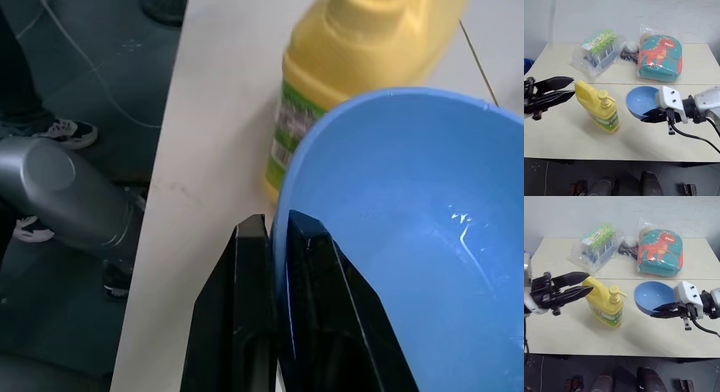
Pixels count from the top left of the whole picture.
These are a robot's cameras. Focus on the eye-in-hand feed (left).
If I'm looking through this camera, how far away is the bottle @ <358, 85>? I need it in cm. 15.0 cm.
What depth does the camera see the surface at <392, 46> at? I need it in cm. 13.9 cm.
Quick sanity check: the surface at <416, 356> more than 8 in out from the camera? No.
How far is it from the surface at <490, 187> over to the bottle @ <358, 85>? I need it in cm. 7.0 cm.
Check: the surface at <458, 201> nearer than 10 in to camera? Yes.
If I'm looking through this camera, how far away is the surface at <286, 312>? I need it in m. 0.072 m.
